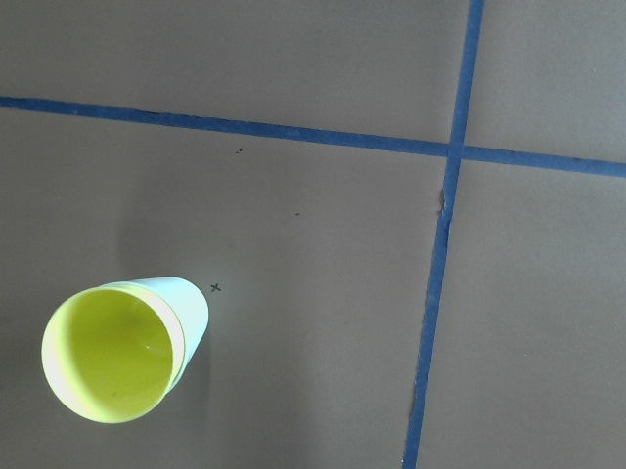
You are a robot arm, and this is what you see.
Say whether the surface at [224, 65] is located less than 0.1m from the camera that shot this.
Answer: No
How far back from the lens is the surface at [519, 110], in m?
Answer: ~0.327m
Please tell me the depth of the surface at [174, 138] as seen from the camera. In m, please.
Answer: ~0.341m
Find the distance between the surface at [273, 162] and the camera. In m, please.
Answer: ~0.338m
What's the range from the camera to the surface at [223, 188], in m?
Answer: ~0.342m
Compute the norm of the vector from the surface at [273, 162] to the surface at [93, 407]. In m, please.
Answer: ~0.197m
Depth to the surface at [93, 407], please. In m, please.
Answer: ~0.254m
